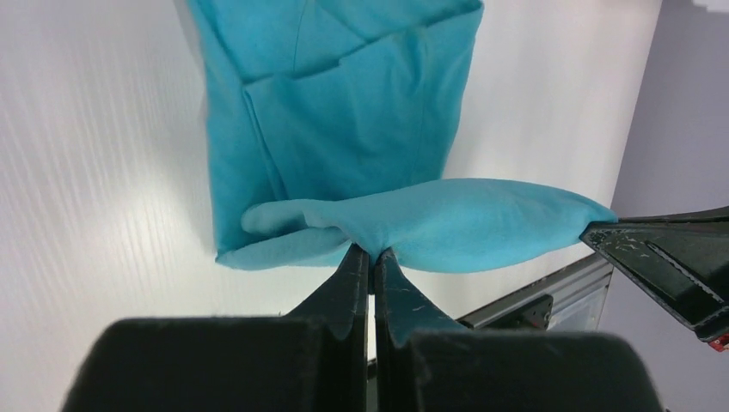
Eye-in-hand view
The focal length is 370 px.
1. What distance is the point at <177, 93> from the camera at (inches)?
9.1
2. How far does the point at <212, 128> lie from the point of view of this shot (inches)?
9.8
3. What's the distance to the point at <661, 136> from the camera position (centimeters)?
59.8
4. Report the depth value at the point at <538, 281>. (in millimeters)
573
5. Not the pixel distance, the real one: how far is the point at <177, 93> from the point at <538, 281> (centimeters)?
54.6
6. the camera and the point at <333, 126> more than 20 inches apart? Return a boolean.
false
